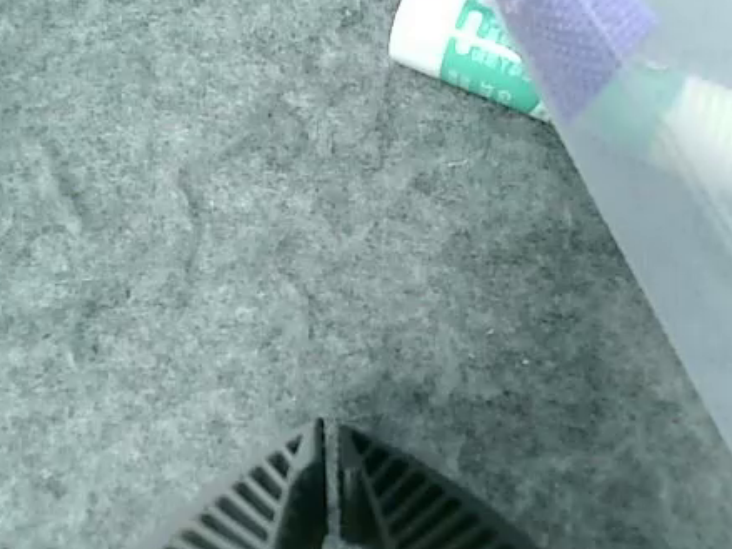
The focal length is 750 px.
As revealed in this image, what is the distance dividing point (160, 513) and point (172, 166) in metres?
0.077

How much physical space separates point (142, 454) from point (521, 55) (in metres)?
0.115

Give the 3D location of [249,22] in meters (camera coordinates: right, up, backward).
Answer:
(-0.028, 0.061, -0.188)

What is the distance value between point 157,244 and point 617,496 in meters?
0.112

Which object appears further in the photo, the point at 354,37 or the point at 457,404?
the point at 354,37

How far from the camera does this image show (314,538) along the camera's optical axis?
122mm

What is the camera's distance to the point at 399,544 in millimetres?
99

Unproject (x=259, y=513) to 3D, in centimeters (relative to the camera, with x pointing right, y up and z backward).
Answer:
(-1.6, -3.6, -11.1)

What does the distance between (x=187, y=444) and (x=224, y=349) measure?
0.070 feet

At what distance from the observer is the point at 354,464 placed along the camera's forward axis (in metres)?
0.120

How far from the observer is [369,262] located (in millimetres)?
167

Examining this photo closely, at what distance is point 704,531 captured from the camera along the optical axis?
146mm

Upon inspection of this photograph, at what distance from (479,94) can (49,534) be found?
134 millimetres

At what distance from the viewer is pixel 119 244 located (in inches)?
6.73

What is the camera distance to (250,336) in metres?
0.163

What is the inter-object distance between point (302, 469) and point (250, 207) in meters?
0.074

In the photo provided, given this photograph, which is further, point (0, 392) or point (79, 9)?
point (79, 9)

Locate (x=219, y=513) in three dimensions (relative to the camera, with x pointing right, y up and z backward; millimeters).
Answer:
(-21, -33, -105)

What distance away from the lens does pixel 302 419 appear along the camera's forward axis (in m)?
0.157

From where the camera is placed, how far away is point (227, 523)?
0.103 metres

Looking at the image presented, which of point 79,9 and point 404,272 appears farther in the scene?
point 79,9
